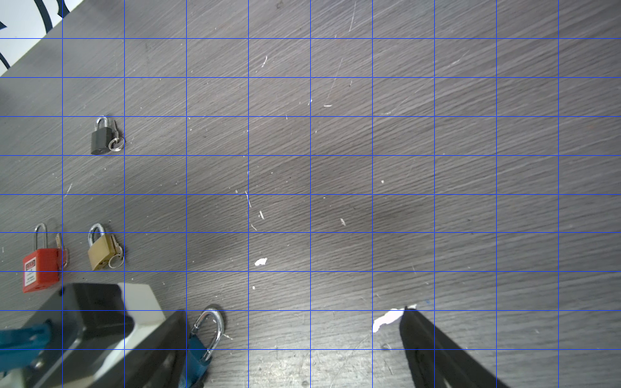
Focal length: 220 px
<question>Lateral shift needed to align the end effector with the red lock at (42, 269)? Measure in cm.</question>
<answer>left 33.7 cm</answer>
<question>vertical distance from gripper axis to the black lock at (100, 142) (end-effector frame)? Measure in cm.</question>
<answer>up 1.6 cm</answer>
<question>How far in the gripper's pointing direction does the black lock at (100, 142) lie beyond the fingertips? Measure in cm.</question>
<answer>around 23.4 cm</answer>
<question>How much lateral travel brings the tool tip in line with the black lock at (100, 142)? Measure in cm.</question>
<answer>left 26.1 cm</answer>
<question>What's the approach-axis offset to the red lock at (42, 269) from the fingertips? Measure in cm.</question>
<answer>around 16.0 cm</answer>
